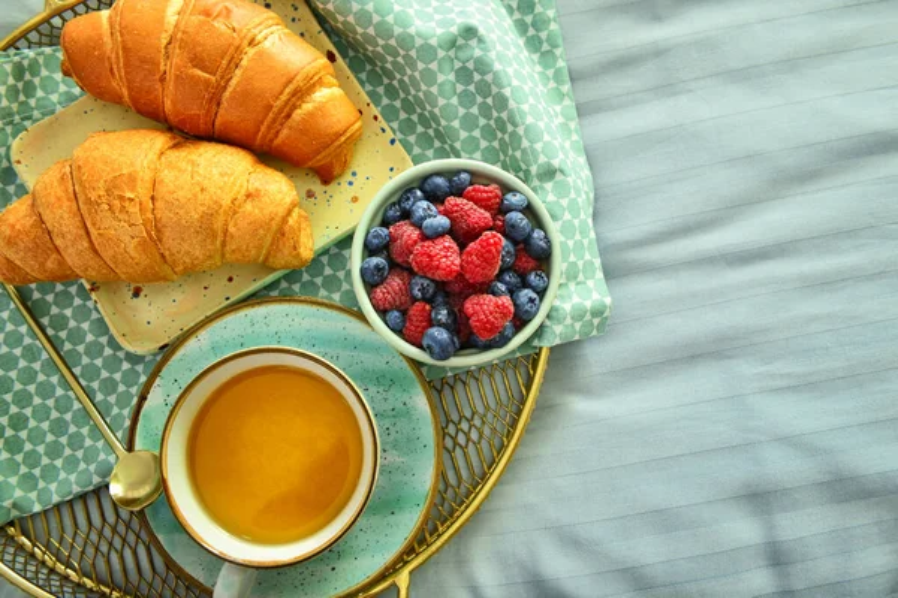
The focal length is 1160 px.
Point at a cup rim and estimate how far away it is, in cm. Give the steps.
Position in the image: (181, 404)
Endpoints: (178, 521), (361, 392)
Size in the image = √((361 − 178)² + (521 − 392)²) = 224 px
True size ≈ 9.8 cm
Distance = focal length × true size ÷ size in the image = 1160 × 9.8 ÷ 224 = 50.8 cm
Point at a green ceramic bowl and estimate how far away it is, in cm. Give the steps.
Position in the image: (479, 178)
Endpoints: (424, 163), (488, 362)
Size in the image = √((488 − 424)² + (362 − 163)²) = 209 px
True size ≈ 9.6 cm
Distance = focal length × true size ÷ size in the image = 1160 × 9.6 ÷ 209 = 53.3 cm
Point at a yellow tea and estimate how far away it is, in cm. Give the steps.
Position in the image: (274, 453)
Endpoints: (244, 537), (307, 373)
Size in the image = √((307 − 244)² + (537 − 373)²) = 176 px
True size ≈ 8.2 cm
Distance = focal length × true size ÷ size in the image = 1160 × 8.2 ÷ 176 = 54.0 cm
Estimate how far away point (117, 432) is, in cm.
56.2
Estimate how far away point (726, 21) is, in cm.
61.3
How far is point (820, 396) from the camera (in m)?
0.601
